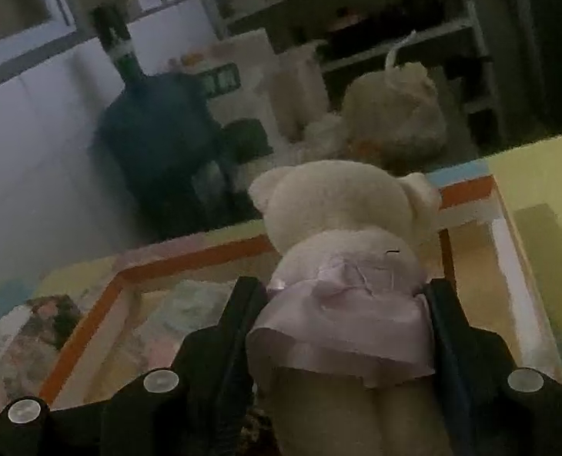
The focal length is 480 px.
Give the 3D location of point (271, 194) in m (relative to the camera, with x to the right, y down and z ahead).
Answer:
(-0.003, -0.010, 0.152)

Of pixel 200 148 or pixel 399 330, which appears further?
pixel 200 148

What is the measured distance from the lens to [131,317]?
1.216ft

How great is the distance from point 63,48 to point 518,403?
1208 mm

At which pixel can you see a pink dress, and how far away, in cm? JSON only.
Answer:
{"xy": [351, 280], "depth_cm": 10.4}

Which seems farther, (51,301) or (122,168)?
(122,168)

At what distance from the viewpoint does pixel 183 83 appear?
1.013 meters

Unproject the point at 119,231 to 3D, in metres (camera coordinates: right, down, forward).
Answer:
(-0.379, 0.016, 1.071)

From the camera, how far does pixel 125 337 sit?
352mm

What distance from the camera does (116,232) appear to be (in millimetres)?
1062

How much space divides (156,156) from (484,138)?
1.385 meters

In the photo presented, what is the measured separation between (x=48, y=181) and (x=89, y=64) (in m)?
0.357

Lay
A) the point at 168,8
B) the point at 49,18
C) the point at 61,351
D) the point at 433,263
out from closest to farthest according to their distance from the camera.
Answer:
the point at 433,263, the point at 61,351, the point at 49,18, the point at 168,8

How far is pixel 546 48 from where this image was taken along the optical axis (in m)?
1.440

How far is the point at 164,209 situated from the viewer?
3.694 ft

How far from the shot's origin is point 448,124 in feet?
3.322

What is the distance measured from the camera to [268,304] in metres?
0.111

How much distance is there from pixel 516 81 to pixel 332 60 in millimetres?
832
